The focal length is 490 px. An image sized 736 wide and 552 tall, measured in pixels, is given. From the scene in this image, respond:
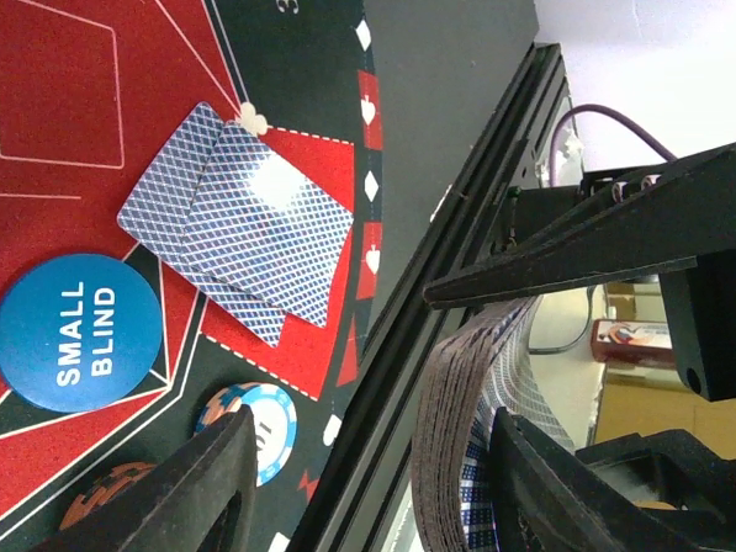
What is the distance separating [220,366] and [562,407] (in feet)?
1.78

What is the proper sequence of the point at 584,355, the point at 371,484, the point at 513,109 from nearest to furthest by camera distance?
the point at 371,484, the point at 513,109, the point at 584,355

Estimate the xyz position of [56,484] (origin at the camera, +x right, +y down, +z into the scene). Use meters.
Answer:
(-0.093, 0.063, 0.144)

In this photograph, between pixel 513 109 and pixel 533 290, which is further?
pixel 513 109

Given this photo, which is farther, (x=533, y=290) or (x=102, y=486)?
(x=102, y=486)

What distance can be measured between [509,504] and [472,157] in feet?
1.17

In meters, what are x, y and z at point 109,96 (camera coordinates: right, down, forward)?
(-0.084, -0.058, 0.156)

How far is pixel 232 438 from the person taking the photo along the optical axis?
0.08 meters

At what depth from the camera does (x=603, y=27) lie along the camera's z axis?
56.3 cm

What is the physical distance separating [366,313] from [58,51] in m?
0.18

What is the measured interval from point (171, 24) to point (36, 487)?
15.8 cm

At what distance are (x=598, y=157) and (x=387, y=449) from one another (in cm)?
57.3

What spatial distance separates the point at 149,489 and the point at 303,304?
0.16 m

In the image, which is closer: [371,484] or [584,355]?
[371,484]

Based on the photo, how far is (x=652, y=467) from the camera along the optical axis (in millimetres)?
148

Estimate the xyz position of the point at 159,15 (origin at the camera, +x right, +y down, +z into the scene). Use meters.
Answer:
(-0.074, -0.092, 0.169)

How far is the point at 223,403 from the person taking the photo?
0.18 m

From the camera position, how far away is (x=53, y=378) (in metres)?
0.14

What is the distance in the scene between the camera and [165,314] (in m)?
0.17

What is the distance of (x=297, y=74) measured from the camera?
0.23m

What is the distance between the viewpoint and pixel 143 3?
0.16 m

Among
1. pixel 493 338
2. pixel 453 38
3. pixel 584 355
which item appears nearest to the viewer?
pixel 493 338

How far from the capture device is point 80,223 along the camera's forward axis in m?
0.15
